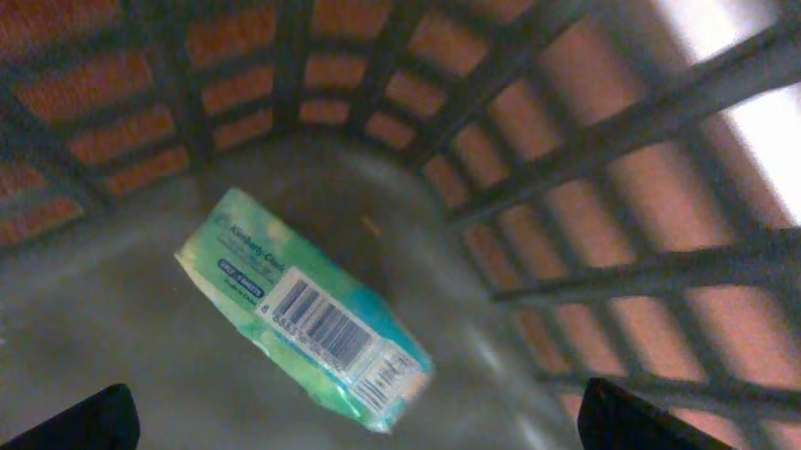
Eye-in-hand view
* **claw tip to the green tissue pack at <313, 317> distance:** 3.5 cm
